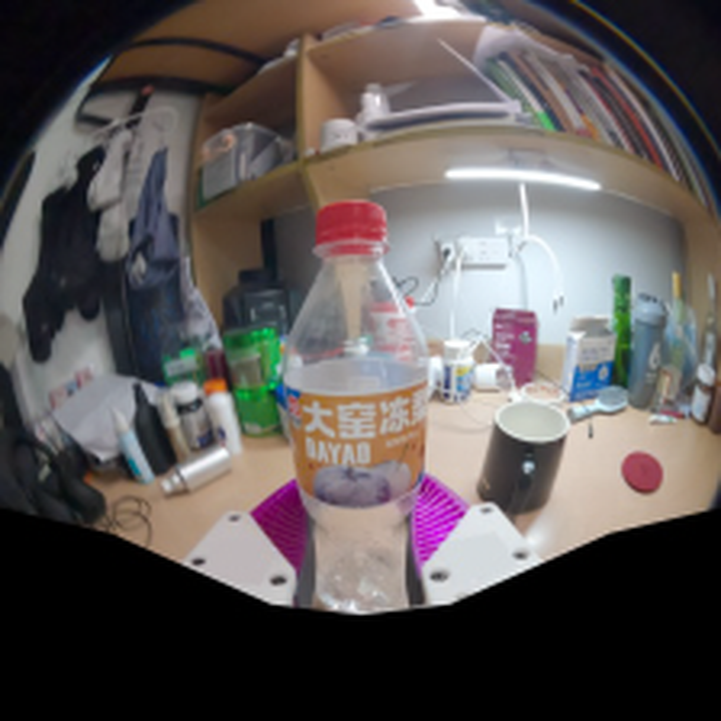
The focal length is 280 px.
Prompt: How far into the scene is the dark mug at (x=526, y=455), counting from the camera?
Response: Depth: 223 millimetres.

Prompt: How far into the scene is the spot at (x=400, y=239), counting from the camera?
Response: Depth: 738 millimetres.

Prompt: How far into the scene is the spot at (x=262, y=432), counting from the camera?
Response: Depth: 448 millimetres.

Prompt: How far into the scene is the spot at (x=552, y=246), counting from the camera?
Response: Depth: 573 millimetres.

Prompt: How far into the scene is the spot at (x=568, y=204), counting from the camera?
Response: Depth: 505 millimetres.

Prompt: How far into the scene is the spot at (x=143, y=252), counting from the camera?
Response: Depth: 400 millimetres.

